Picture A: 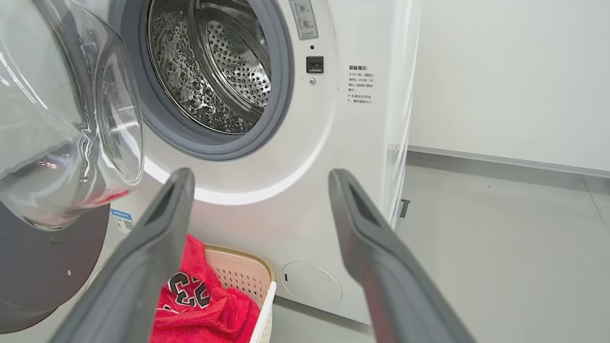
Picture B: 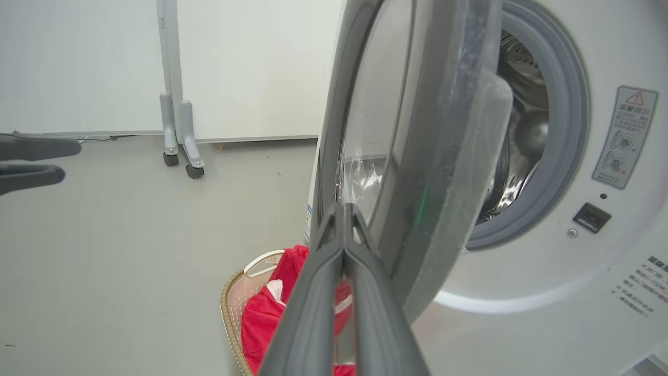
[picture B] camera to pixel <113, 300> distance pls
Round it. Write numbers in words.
Fifty-three centimetres.
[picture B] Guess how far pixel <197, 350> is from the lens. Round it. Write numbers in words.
Forty-nine centimetres.
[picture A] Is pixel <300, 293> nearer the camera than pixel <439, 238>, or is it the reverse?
Pixel <300, 293>.
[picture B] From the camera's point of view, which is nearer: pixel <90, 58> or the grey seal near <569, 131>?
The grey seal near <569, 131>.
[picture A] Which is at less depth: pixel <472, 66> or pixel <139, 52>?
Pixel <139, 52>.
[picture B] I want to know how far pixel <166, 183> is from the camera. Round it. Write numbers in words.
Ninety-three centimetres.
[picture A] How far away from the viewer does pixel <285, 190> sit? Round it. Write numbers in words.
Fifty-four centimetres.
